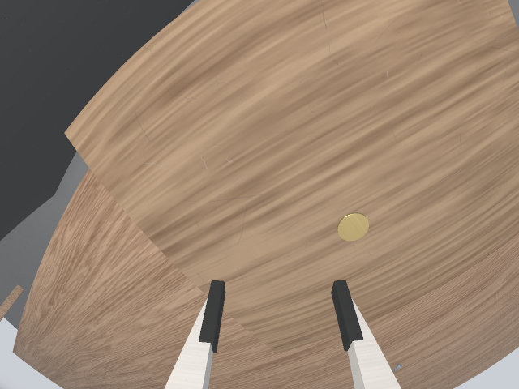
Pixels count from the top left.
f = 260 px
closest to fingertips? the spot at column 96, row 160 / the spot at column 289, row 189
spot at column 289, row 189
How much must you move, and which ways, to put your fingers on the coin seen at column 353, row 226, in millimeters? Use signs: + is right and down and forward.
[+57, -12, +48]
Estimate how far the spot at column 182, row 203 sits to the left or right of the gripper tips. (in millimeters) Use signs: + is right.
-68
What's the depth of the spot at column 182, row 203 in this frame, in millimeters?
184
